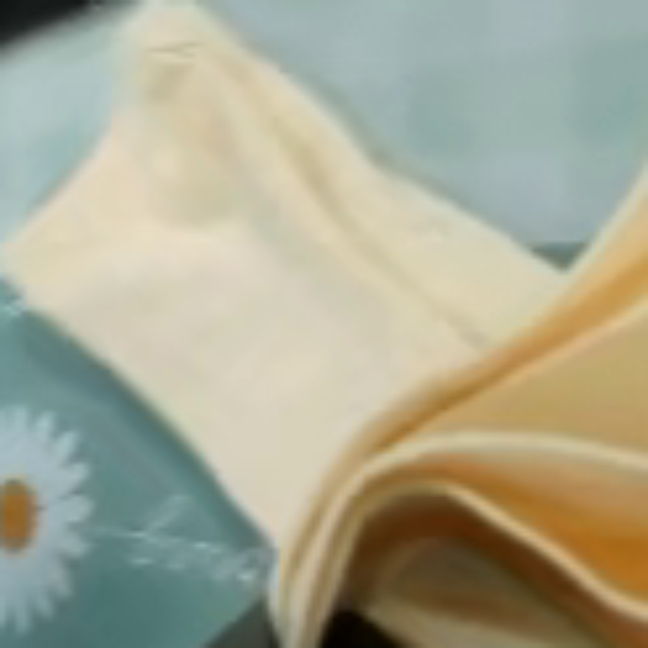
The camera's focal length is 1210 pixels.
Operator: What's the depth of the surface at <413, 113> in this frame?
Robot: 49.4 cm.
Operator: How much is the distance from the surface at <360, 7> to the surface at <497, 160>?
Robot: 10.2 cm.
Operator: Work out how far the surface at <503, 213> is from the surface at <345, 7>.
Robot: 12.7 cm.
